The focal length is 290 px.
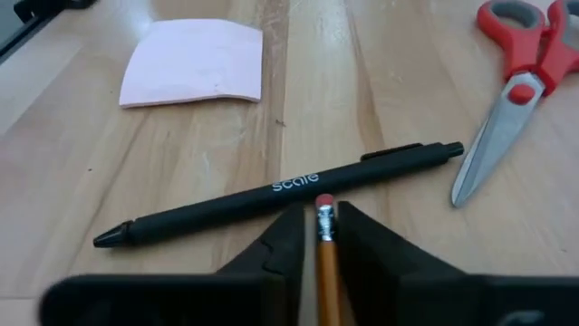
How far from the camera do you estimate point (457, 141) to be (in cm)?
13.7

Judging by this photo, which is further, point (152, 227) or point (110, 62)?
point (110, 62)

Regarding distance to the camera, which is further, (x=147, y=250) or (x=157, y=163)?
(x=157, y=163)

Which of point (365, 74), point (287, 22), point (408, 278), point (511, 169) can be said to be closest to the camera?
point (408, 278)

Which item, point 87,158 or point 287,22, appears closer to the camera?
point 87,158

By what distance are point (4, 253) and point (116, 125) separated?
2.69 inches

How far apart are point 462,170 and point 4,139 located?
0.702ft

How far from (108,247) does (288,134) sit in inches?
3.45

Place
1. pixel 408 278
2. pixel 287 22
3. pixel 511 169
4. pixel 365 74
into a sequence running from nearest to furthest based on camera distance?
1. pixel 408 278
2. pixel 511 169
3. pixel 365 74
4. pixel 287 22

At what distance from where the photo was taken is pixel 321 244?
9.4 cm

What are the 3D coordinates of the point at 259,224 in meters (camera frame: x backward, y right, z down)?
(-0.117, -0.012, 0.025)

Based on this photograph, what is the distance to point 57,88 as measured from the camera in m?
0.164

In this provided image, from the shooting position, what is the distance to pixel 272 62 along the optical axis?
0.172 meters

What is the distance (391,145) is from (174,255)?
0.105 m

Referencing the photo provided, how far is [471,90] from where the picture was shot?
15.6 cm

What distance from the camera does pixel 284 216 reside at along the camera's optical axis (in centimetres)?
9.0

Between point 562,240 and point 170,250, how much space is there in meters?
0.148

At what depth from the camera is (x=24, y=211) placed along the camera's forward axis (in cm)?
12.3

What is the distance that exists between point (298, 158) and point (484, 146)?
80mm

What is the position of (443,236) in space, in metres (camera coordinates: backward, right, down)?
(-0.109, 0.058, 0.028)

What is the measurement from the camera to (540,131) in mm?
134

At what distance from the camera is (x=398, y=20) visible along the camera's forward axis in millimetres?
193

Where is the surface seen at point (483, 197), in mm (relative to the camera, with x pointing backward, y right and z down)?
(-117, 78, 14)
